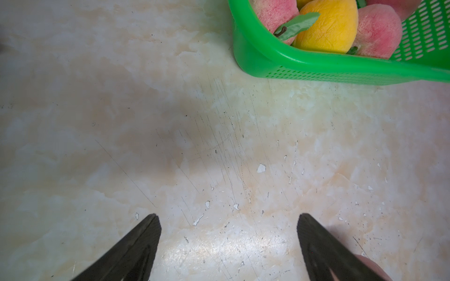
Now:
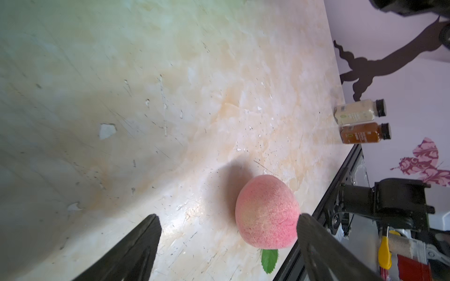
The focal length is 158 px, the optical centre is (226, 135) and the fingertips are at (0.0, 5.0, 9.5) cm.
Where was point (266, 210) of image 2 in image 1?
out of view
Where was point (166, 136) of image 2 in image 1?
[289, 184]
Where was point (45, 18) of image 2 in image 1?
[254, 103]
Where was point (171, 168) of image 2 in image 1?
[286, 209]
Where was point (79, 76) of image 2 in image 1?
[259, 134]
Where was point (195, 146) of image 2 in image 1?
[306, 199]
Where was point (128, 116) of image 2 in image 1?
[273, 163]
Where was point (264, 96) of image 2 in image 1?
[379, 177]
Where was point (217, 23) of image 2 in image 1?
[346, 107]
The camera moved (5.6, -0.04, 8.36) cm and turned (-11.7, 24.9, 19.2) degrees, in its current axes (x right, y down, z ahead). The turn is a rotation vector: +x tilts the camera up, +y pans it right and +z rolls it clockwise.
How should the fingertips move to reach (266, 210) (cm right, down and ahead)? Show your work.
In image 1: out of view, so can't triangulate
Estimated depth ≈ 15.5 cm
Right of the camera ≈ 3.9 cm
Down from the camera ≈ 6.9 cm
From the fingertips = (right, down, depth) − fingertips = (3.9, 6.9, 15.5) − (0.0, 5.0, 9.5) = (3.9, 1.9, 6.0) cm
Between the fingers? no
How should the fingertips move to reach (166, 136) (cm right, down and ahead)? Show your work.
In image 1: (289, 184)
Lens distortion: small
Without the rotation = (289, 184) rotated by (11.7, -24.9, -19.2) degrees = (223, 138)
Disparity in x = 223 − 166 = 57 px
Pixels from centre = 223 − 226 = -3 px
Depth = (focal length × move right − pixels from centre × move ahead) ÷ disparity = (158 × 5.6 − (-3) × 8.36) ÷ 57 = (884.8 − (-25.08)) ÷ 57 = 909.88 ÷ 57 = 16.0 cm
Right of the camera = (x − centre x) × depth ÷ focal length = (166 − 226) × 16.0 ÷ 158 = -6.1 cm
Down from the camera = (y − centre y) × depth ÷ focal length = (136 − 135) × 16.0 ÷ 158 = 0.1 cm
From the fingertips = (right, down, depth) − fingertips = (-6.1, 0.1, 16.0) − (0.0, 5.0, 9.5) = (-6.1, -4.9, 6.5) cm
Between the fingers? no
